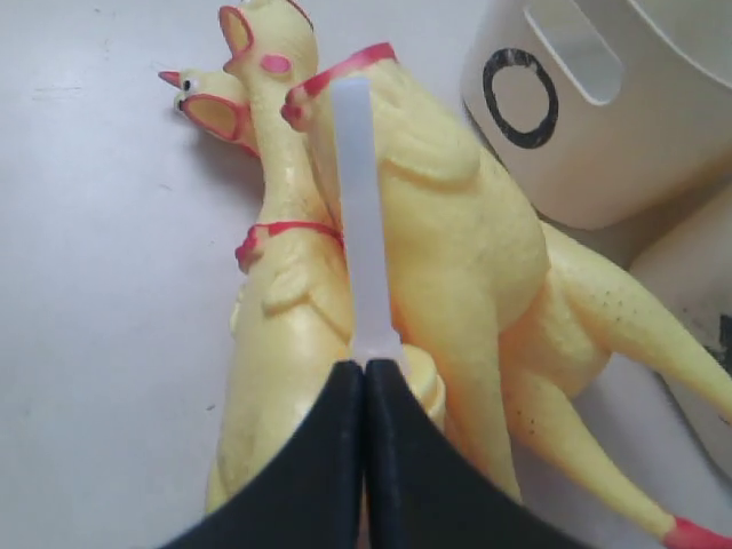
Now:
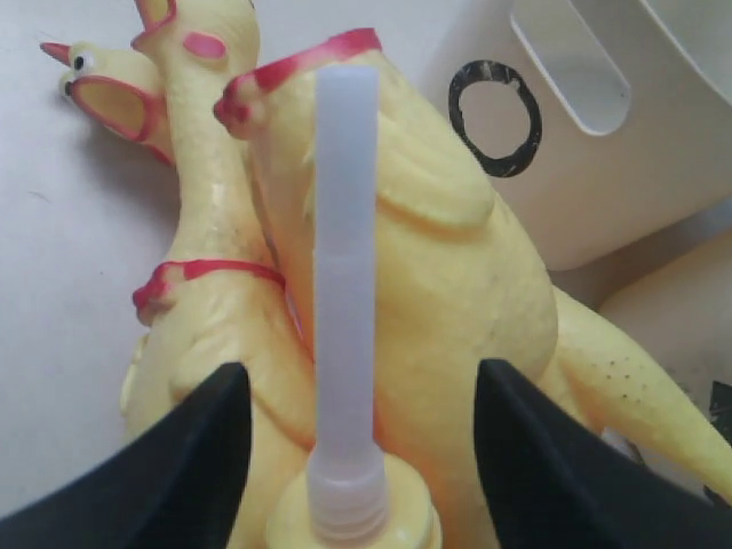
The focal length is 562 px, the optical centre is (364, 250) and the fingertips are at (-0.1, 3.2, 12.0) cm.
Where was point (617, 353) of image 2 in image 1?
[612, 285]
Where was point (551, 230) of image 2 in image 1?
[578, 192]
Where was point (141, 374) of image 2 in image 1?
[242, 306]
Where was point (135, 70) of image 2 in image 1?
[227, 87]
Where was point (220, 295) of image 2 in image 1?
[293, 244]
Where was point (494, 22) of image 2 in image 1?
[512, 16]
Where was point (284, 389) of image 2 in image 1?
[339, 308]
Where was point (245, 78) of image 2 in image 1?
[298, 88]
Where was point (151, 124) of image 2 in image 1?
[240, 126]
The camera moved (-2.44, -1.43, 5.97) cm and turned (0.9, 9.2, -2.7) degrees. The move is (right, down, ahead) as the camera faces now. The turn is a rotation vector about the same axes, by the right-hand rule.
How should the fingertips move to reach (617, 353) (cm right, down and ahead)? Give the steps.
In image 1: (612, 285)
Lens distortion: small
Without the rotation = (612, 285) rotated by (-0.9, -9.2, 2.7) degrees = (509, 301)
Shift in x = 509 - 617 = -108 px
Pixels from centre = 509 - 364 = 145 px
Depth = (focal length * move right - pixels from centre * move ahead) / shift = (562 * (-2.44) - 145 * 5.97) / (-108) = (-1371.28 - 865.65) / (-108) = -2236.93 / (-108) = 20.7 cm
Right of the camera = (x - centre x) * depth / focal length = (617 - 364) * 20.7 / 562 = 9.3 cm
Down from the camera = (y - centre y) * depth / focal length = (353 - 250) * 20.7 / 562 = 3.8 cm
Offset = (right, down, depth) - fingertips = (9.3, 3.8, 20.7) - (-0.1, 3.2, 12.0) = (9.4, 0.6, 8.7) cm
Between the fingers? no
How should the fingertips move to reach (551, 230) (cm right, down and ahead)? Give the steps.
In image 1: (578, 192)
Lens distortion: small
Without the rotation = (578, 192) rotated by (-0.9, -9.2, 2.7) degrees = (482, 211)
Shift in x = 482 - 551 = -69 px
Pixels from centre = 482 - 364 = 118 px
Depth = (focal length * move right - pixels from centre * move ahead) / shift = (562 * (-2.44) - 118 * 5.97) / (-69) = (-1371.28 - 704.46) / (-69) = -2075.74 / (-69) = 30.1 cm
Right of the camera = (x - centre x) * depth / focal length = (551 - 364) * 30.1 / 562 = 10.0 cm
Down from the camera = (y - centre y) * depth / focal length = (230 - 250) * 30.1 / 562 = -1.1 cm
Offset = (right, down, depth) - fingertips = (10.0, -1.1, 30.1) - (-0.1, 3.2, 12.0) = (10.1, -4.3, 18.1) cm
Between the fingers? no
